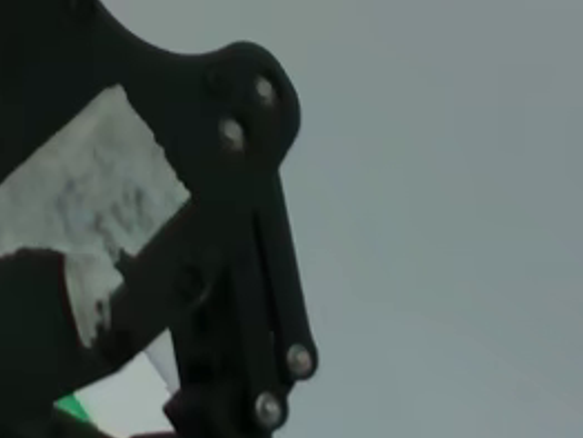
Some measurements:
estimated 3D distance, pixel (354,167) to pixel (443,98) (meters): 0.04
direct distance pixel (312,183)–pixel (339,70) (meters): 0.04
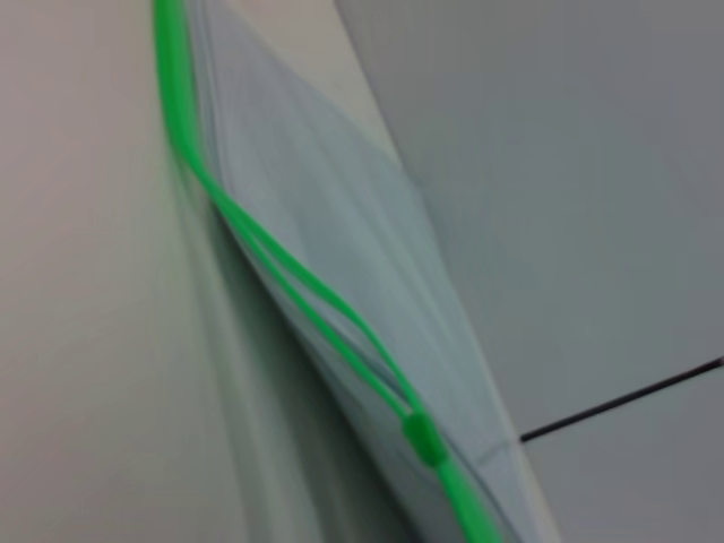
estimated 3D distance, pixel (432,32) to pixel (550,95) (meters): 0.10
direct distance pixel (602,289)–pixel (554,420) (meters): 0.08
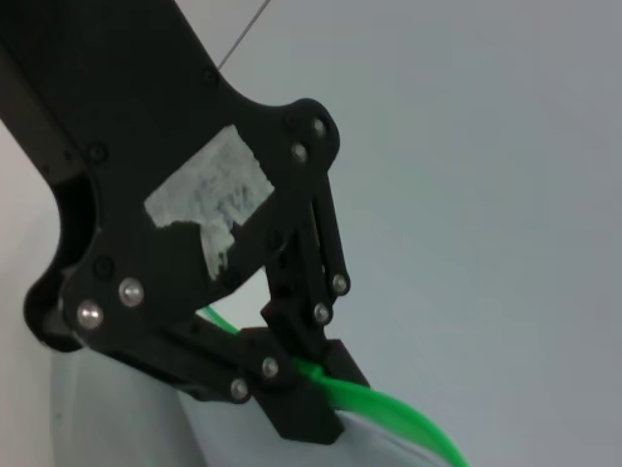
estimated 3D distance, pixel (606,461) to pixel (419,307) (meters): 0.13
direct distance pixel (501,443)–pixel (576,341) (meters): 0.08
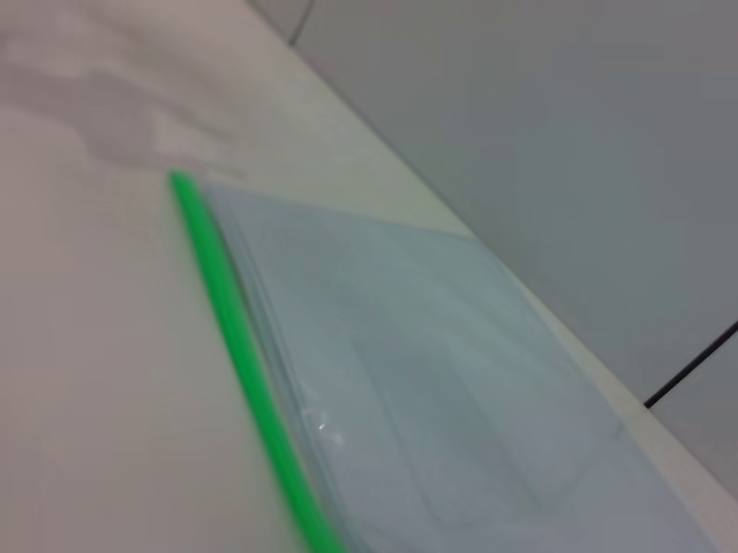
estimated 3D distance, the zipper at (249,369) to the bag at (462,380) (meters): 0.12
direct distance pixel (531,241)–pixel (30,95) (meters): 0.32
